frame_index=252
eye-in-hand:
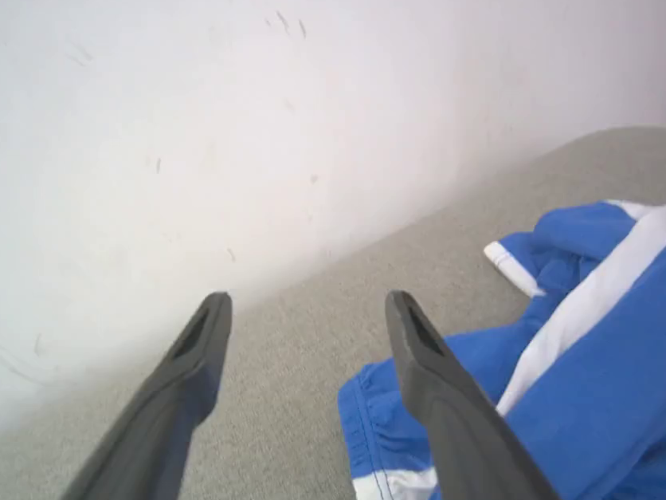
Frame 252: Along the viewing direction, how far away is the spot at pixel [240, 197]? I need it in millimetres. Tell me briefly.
Around 418mm.
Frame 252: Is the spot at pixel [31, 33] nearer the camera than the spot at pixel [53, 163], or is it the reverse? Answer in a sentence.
The spot at pixel [31, 33] is nearer.
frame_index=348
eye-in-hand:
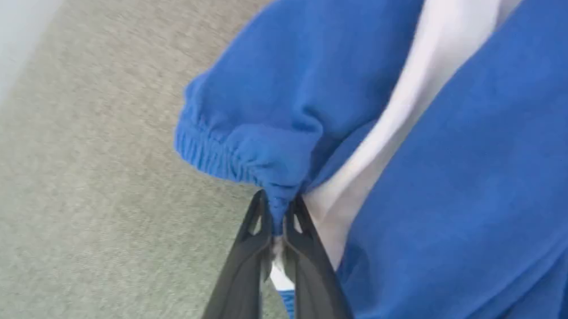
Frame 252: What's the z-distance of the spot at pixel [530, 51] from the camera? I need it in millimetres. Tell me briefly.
Looks like 491mm.
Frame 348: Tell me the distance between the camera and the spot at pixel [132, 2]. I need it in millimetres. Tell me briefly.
Maybe 165mm.
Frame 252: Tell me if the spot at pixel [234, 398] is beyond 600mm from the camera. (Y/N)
N
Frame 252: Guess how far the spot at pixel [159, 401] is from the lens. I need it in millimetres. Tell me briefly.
Somewhere near 70mm.
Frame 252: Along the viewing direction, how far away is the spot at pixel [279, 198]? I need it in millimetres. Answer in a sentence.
Its depth is about 441mm.
